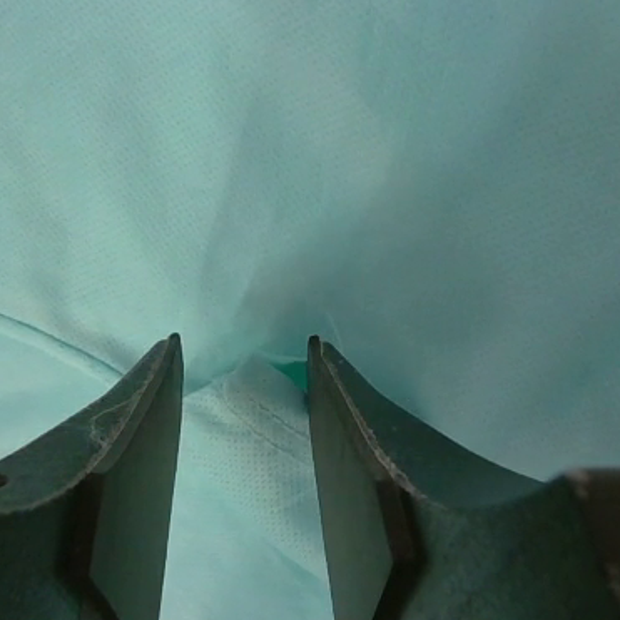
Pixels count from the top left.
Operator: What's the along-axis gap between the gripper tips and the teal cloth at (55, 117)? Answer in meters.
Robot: 0.06 m
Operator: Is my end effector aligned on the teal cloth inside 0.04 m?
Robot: no
